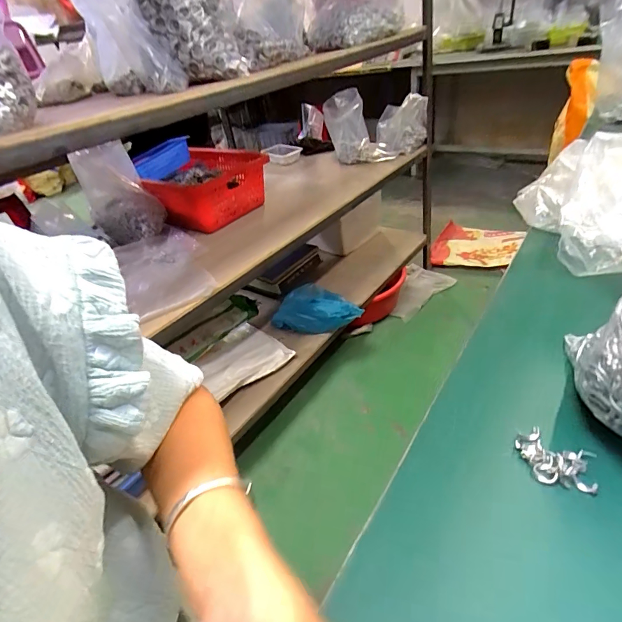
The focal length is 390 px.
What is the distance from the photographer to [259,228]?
113.4 centimetres

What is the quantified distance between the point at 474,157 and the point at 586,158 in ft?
7.566

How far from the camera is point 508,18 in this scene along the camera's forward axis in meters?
1.553

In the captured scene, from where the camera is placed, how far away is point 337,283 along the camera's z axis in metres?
1.558

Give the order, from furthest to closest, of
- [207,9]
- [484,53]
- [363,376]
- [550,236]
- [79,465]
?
1. [484,53]
2. [363,376]
3. [207,9]
4. [550,236]
5. [79,465]

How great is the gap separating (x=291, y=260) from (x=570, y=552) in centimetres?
131.5

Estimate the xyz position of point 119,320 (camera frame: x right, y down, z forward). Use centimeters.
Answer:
(-10.4, 0.5, 21.5)

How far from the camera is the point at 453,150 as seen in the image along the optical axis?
8.577 ft

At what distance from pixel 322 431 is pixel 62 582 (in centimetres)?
110.8

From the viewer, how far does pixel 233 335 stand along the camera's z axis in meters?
1.323

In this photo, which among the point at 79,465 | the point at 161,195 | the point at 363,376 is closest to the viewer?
the point at 79,465

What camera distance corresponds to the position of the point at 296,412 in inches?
50.42

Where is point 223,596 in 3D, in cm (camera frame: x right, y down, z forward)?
(-4.3, 14.1, 19.5)

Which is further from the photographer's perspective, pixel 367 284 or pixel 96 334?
pixel 367 284

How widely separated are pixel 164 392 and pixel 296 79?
713 millimetres

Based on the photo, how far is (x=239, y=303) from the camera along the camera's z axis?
1226 mm

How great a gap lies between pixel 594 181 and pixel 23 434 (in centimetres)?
65.5

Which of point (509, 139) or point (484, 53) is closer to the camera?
point (484, 53)

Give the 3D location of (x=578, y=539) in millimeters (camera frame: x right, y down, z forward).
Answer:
(182, 156, 267)

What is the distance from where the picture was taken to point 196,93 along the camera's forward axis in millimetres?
769

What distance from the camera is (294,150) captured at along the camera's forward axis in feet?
5.133

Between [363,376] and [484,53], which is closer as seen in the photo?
[363,376]

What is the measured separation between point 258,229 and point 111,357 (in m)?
0.950
